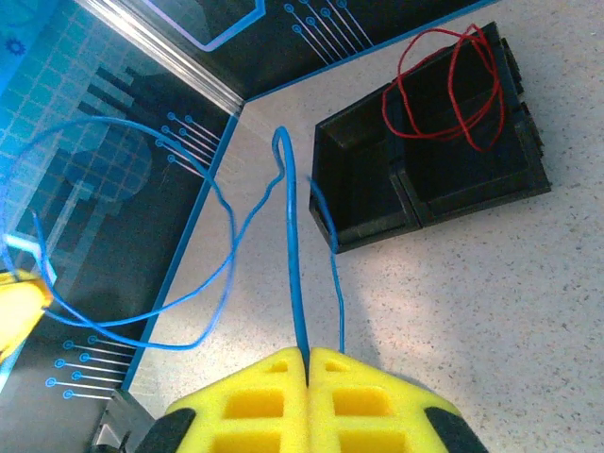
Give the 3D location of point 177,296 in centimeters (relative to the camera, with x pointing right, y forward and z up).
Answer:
(-25.9, 76.2, -13.7)

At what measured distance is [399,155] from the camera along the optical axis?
0.39 metres

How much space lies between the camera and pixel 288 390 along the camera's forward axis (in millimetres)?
70

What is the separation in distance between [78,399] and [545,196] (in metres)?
0.88

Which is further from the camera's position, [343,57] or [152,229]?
[152,229]

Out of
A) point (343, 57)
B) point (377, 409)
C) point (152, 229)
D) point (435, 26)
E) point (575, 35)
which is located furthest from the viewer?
point (152, 229)

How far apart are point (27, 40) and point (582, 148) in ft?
2.90

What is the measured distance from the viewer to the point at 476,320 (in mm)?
346

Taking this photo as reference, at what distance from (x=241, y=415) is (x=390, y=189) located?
17.09 inches

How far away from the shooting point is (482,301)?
348 millimetres

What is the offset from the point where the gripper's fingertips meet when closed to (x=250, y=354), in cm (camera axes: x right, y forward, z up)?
(-7.9, 44.7, -14.7)

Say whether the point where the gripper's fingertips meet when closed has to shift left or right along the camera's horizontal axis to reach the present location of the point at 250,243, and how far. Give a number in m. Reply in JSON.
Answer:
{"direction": "left", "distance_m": 0.095}

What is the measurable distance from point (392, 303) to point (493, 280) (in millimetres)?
109

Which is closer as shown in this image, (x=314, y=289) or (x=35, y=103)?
(x=314, y=289)

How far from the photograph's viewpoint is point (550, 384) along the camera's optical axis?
0.945 feet

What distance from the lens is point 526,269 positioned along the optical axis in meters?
0.33

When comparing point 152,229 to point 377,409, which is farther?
point 152,229

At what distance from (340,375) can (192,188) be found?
0.88 meters

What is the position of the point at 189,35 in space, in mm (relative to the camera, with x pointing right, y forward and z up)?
(-247, 791, 421)

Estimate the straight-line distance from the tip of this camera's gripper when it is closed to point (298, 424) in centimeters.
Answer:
3.4

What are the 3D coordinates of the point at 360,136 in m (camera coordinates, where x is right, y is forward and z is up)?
(0.080, 0.521, 0.133)

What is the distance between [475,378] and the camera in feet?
1.07

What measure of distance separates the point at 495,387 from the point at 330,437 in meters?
0.32

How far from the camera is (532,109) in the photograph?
39.2 cm

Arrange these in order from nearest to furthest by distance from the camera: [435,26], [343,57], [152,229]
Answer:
[435,26]
[343,57]
[152,229]

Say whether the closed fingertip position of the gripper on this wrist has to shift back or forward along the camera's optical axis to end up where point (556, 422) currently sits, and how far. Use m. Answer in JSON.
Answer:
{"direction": "forward", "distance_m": 0.184}

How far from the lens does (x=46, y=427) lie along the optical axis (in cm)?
71.0
